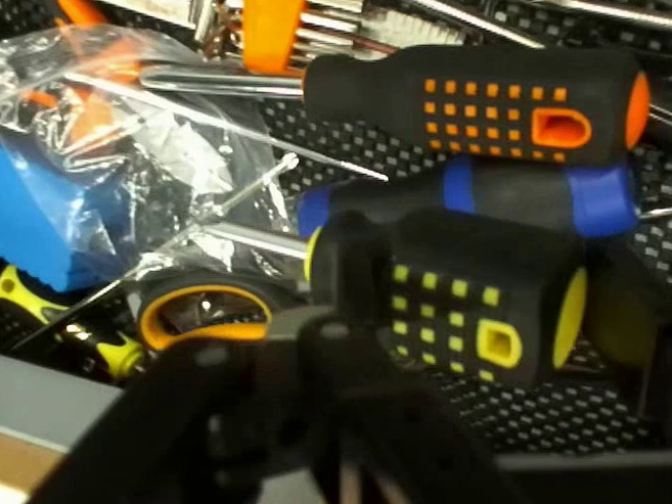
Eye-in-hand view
| d_depth(the spot at pixel (289,291), the spot at pixel (541,11)) | 6.7cm |
| the tools at (480,103) camera depth | 22.7cm |
| larger camera distance the spot at pixel (62,43) or the spot at pixel (326,59) | the spot at pixel (62,43) |
| distance from camera to the spot at pixel (31,259) | 32.6cm |
